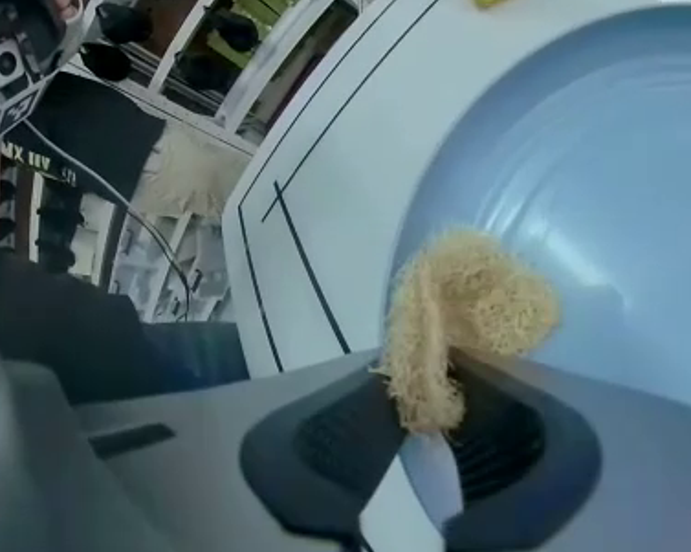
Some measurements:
The range from the camera to the spot at pixel <250, 222> is 13.1 in.
The depth of the sponge near <460, 307> is 4.2 in.
For the spot at pixel <176, 310> versus the spot at pixel <618, 101>, closer to the camera is the spot at pixel <618, 101>.
The scene depth at the spot at pixel <367, 380> is 3.4 in.
From where the picture was taken, the spot at pixel <345, 250> is about 8.0 in away.
The z-distance from the camera to the spot at pixel <389, 52> is 8.0 in.
From the look of it, the spot at pixel <660, 55> is 1.7 in from the camera.
